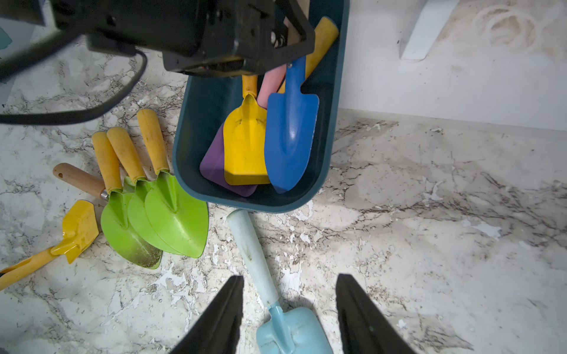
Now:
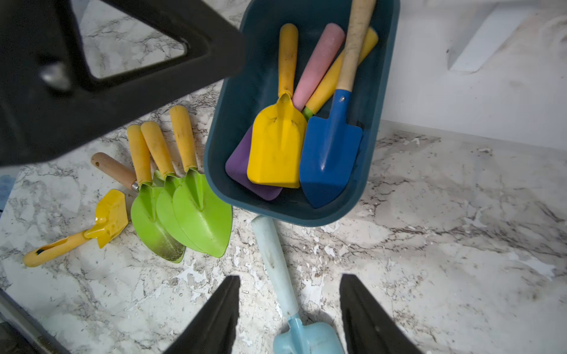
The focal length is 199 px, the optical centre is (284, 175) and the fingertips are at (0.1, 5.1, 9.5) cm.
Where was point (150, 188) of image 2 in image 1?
[120, 195]
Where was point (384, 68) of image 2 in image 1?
[340, 53]
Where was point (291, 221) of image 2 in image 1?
[263, 210]
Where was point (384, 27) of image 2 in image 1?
[338, 20]
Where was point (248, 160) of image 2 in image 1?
[223, 163]
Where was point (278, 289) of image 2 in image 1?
[257, 281]
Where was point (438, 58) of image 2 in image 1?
[390, 48]
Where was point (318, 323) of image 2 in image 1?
[298, 308]
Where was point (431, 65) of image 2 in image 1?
[384, 56]
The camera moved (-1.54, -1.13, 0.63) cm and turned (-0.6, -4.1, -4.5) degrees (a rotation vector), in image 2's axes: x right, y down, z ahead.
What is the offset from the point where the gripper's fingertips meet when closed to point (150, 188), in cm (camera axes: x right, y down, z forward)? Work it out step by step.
Match in image 1: (120, 195)
Lens distortion: small
With the camera's turn undone = (120, 195) rotated by (0.6, 4.1, 4.5) degrees = (142, 180)
Parallax in x = 142 − 150 = -8 px, too small to triangulate
Estimated depth ≈ 27.9 cm
Right of the camera = (x − centre x) × depth / focal length = (150 − 284) × 27.9 / 199 = -18.8 cm
Down from the camera = (y − centre y) × depth / focal length = (188 − 175) × 27.9 / 199 = 1.8 cm
From the fingertips = (right, down, depth) − fingertips = (-18.8, 1.8, 27.9) − (0.1, 5.1, 9.5) = (-18.9, -3.3, 18.4) cm
Between the fingers? no
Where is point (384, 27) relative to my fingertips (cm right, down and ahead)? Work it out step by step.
Match in image 1: (338, 20)
Lens distortion: small, but non-square pixels can throw off triangulation
Estimated depth ≈ 20.1 cm
Right of the camera ≈ 10.2 cm
Down from the camera ≈ -14.0 cm
From the fingertips = (right, down, depth) − fingertips = (10.2, -14.0, 20.1) − (0.1, 5.1, 9.5) = (10.1, -19.1, 10.6) cm
Between the fingers? no
